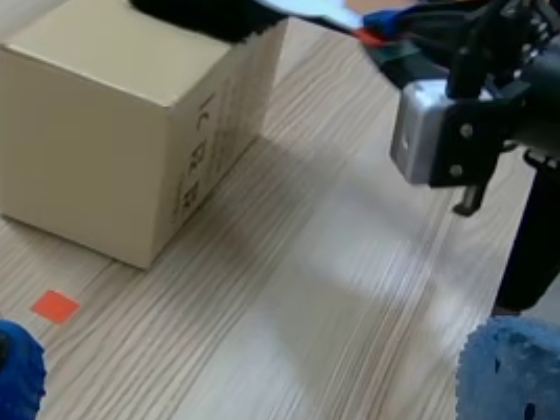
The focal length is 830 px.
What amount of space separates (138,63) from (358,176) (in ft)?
0.660

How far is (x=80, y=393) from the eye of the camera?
0.369m

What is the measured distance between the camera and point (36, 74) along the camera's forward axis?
0.400 metres

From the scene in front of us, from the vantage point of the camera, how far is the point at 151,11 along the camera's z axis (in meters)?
0.455

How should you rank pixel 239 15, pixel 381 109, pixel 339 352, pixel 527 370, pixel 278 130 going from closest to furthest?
1. pixel 527 370
2. pixel 339 352
3. pixel 239 15
4. pixel 278 130
5. pixel 381 109

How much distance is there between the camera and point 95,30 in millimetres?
428

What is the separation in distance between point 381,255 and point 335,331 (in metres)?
0.077

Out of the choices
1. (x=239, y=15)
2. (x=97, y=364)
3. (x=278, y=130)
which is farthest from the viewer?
(x=278, y=130)

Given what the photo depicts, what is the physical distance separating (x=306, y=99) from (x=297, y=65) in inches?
2.02

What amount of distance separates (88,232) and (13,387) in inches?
13.12

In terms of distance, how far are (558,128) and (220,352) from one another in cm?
18.8

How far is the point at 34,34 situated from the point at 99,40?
0.106 feet

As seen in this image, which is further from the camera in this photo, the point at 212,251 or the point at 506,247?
the point at 506,247

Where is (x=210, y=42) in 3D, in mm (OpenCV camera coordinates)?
(-38, -86, 443)

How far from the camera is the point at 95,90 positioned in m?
0.394

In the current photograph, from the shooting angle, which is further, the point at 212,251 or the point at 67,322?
the point at 212,251

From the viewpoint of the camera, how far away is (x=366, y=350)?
1.422ft

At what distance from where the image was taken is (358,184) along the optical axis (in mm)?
557

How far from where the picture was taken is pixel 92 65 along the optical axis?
40.1cm

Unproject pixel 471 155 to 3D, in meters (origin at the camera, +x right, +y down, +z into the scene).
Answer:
(0.081, -0.022, 0.373)

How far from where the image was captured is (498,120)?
0.371 metres

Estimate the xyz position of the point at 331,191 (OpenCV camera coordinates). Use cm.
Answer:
(3.2, -1.1, 54.4)

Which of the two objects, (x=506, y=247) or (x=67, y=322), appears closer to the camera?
(x=67, y=322)
